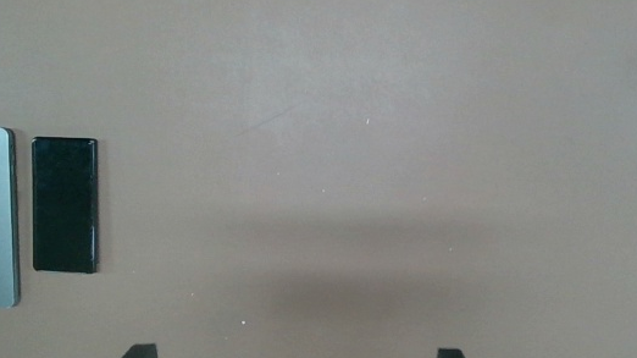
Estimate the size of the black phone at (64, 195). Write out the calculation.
Actual span ≈ 15.5 cm
Edges: (64, 138), (66, 271)
Span in pixels = √((66 − 64)² + (271 − 138)²) = 133 px
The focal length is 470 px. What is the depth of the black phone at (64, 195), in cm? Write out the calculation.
Depth = focal length × actual span / span in pixels = 470 × 15.5 / 133 = 54.8 cm
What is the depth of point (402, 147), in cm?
53.9
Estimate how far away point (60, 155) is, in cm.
53.5
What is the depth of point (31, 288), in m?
0.56
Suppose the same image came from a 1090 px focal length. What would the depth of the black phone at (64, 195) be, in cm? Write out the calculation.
Depth = focal length × actual span / span in pixels = 1090 × 15.5 / 133 = 127.0 cm
